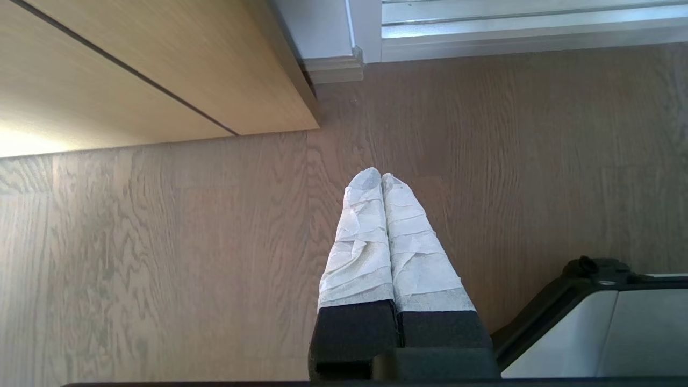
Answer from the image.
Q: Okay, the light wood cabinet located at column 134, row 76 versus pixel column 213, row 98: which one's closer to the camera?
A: When the light wood cabinet located at column 134, row 76 and pixel column 213, row 98 are compared by distance to the camera, the closer is the light wood cabinet located at column 134, row 76.
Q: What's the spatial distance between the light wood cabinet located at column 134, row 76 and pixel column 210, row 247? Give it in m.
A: The estimated distance from pixel column 210, row 247 to the light wood cabinet located at column 134, row 76 is 0.355 metres.
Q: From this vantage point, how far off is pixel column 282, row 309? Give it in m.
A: Pixel column 282, row 309 is at a depth of 0.641 metres.
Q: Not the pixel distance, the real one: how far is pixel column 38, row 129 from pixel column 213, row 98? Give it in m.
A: A straight line from pixel column 38, row 129 to pixel column 213, row 98 would be 0.312 metres long.
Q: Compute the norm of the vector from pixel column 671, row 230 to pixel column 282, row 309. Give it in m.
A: The actual distance between pixel column 671, row 230 and pixel column 282, row 309 is close to 0.701 metres.
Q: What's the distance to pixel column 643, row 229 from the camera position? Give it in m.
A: Pixel column 643, row 229 sits 0.611 metres from the camera.
